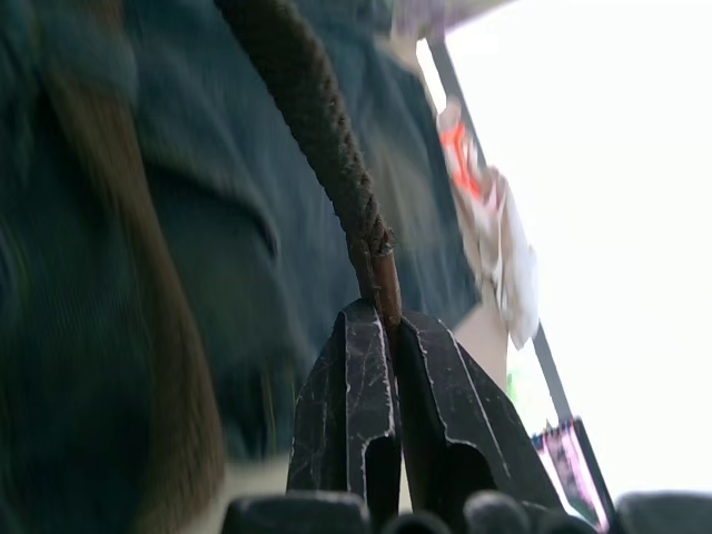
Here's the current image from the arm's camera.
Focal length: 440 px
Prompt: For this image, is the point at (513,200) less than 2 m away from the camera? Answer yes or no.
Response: yes

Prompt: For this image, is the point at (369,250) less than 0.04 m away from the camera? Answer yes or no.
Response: no

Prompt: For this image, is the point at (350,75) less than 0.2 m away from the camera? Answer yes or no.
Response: no

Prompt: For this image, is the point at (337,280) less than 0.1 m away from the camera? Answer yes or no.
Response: no

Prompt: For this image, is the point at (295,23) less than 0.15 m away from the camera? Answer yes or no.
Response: yes

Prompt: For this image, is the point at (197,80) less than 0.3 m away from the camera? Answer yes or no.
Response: yes

